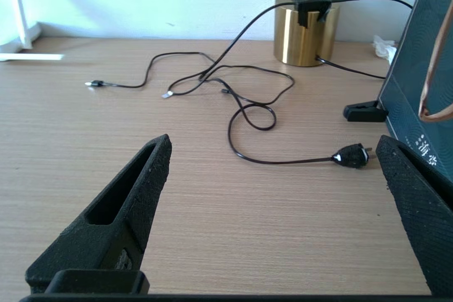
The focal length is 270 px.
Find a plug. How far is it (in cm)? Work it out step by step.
Pixel: (351, 156)
Edges: (334, 162), (368, 152)
Apparent size = √((368 - 334)² + (162 - 152)²) = 35 px
Physical size ≈ 4.6 cm
Depth = focal length × physical size / apparent size = 270 × 4.6 / 35 = 35.5 cm
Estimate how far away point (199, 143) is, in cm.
39.1
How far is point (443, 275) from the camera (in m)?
0.080
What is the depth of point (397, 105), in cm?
38.5
